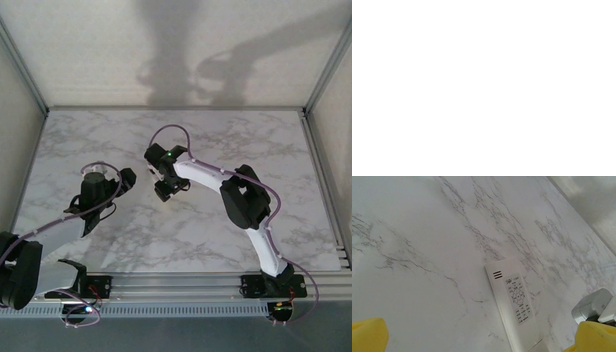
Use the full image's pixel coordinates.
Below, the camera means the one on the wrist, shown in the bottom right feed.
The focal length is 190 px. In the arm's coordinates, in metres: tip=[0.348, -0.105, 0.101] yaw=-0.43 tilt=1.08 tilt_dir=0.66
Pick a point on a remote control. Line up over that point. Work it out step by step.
Remote control: at (516, 310)
Going straight down, the gripper lands at: (411, 335)
Error right in the picture ≈ 0.119 m
Error up in the picture ≈ 0.034 m
Picture right, in the arm's axes = (cos(yaw), sin(yaw)) = (cos(-0.43), sin(-0.43)) = (0.909, -0.417)
Picture up, in the arm's axes = (-sin(yaw), cos(yaw)) = (0.417, 0.909)
Move = error right × picture right + error up × picture up = 0.119 × (0.909, -0.417) + 0.034 × (0.417, 0.909) = (0.122, -0.019) m
Target = tip + move = (0.348, -0.105) + (0.122, -0.019) = (0.470, -0.124) m
Distance to move = √(0.122² + (-0.019)²) = 0.123 m
Lined up before the move (within 0.02 m)? 0.123 ≥ 0.02, so no
